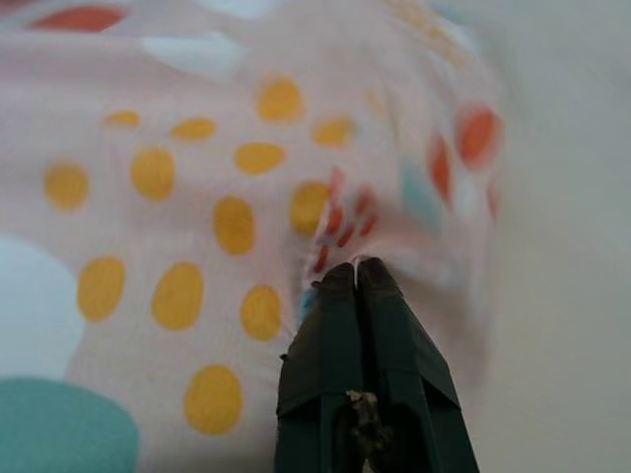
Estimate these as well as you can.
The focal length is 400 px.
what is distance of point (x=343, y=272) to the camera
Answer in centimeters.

9.5 centimeters

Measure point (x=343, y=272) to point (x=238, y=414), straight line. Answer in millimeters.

38 millimeters

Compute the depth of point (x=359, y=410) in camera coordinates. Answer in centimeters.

6.4 centimeters

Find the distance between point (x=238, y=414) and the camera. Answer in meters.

0.081 meters

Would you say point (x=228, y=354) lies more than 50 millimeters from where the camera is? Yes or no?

yes

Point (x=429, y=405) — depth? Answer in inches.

2.7 inches

